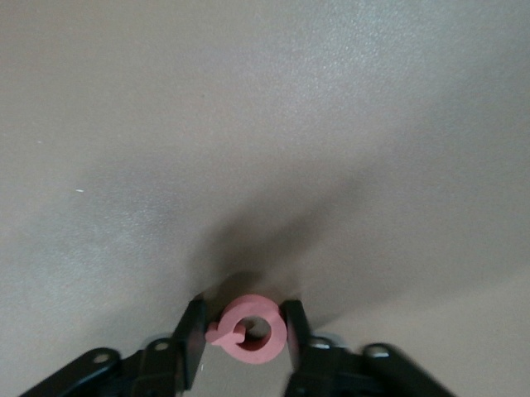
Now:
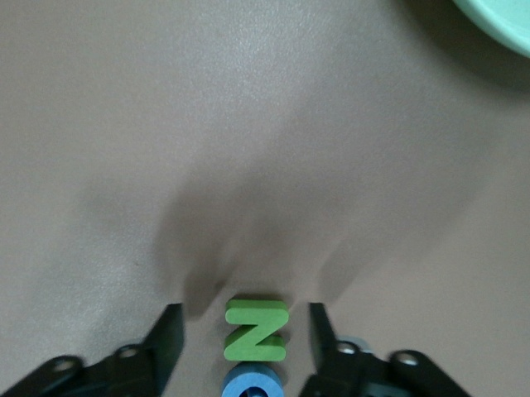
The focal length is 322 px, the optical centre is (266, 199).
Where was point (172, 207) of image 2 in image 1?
[353, 255]
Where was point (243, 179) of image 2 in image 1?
[433, 252]
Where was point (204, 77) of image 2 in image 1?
[441, 143]
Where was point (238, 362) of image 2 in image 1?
out of view
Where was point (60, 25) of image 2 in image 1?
[325, 48]
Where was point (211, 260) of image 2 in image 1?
[366, 316]
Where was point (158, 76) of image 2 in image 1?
[397, 127]
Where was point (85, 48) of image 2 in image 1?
[339, 77]
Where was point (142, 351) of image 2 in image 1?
on the gripper
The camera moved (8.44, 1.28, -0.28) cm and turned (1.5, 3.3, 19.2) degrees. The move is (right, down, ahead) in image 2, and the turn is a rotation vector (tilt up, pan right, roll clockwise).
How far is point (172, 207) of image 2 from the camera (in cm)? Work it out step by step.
In image 1: (353, 255)
Lens distortion: small
Corrected for the turn = (353, 255) rotated by (-1.5, -3.3, -19.2) degrees = (349, 234)
Disparity in x = 349 - 172 = 177 px
Pixels from centre = 349 - 266 = 83 px
Depth = (focal length · move right - pixels from centre · move ahead) / disparity = (322 · 8.44 - 83 · (-0.28)) / 177 = (2717.68 - (-23.24)) / 177 = 2740.92 / 177 = 15.5 cm
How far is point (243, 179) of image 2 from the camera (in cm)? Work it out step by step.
In image 1: (433, 252)
Lens distortion: small
Corrected for the turn = (433, 252) rotated by (-1.5, -3.3, -19.2) degrees = (420, 205)
Disparity in x = 420 - 243 = 177 px
Pixels from centre = 420 - 266 = 154 px
Depth = (focal length · move right - pixels from centre · move ahead) / disparity = (322 · 8.44 - 154 · (-0.28)) / 177 = (2717.68 - (-43.12)) / 177 = 2760.8 / 177 = 15.6 cm
